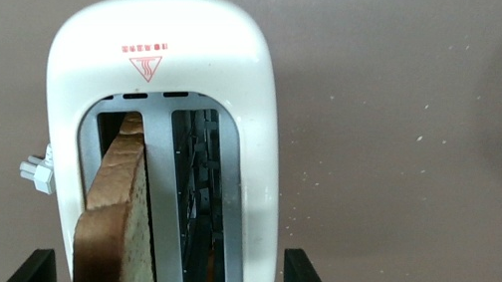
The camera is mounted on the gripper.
If fog creeps into the image from the bottom edge, which of the bread slice located at 116,252 or the toaster located at 162,67 is swallowed first?
[A] the toaster
[B] the bread slice
Answer:
[B] the bread slice
For someone being photographed and looking back at this camera, is the bread slice located at 116,252 on their right or left?
[A] left
[B] right
Answer:
[B] right
